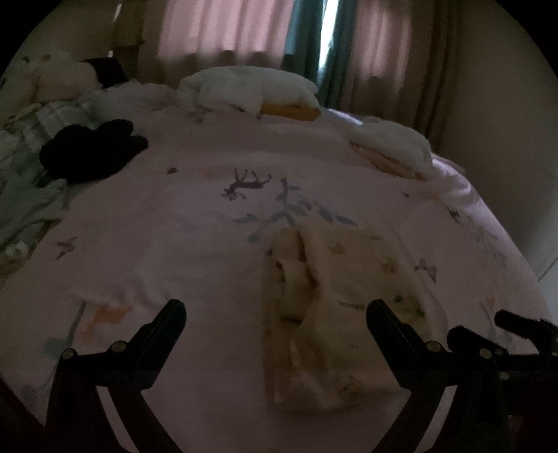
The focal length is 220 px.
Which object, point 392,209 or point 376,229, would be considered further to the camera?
point 392,209

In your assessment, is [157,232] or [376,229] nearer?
[157,232]

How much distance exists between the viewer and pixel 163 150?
1.744ft

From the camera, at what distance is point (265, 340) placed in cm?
18.8

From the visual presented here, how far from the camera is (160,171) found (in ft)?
1.406

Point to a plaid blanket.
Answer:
[31, 167]

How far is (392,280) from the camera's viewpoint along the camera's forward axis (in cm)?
21.6

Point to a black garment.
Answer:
(91, 149)

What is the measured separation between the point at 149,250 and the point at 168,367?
16.1cm

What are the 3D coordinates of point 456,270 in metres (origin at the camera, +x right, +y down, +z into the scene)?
(0.341, 0.062, 0.301)

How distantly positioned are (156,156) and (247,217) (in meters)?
0.380

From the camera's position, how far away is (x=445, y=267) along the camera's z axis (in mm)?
305

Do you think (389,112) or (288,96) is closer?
(288,96)

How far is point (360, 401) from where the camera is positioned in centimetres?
13.9

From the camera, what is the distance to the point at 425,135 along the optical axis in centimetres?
119.4

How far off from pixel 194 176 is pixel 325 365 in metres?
0.418

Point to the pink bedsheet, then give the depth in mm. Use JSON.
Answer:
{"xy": [174, 223], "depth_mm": 301}

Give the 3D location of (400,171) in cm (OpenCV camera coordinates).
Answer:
(36.9, -19.9, 54.6)

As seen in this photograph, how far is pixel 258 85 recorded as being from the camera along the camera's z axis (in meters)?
0.585

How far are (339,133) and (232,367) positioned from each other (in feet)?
2.328
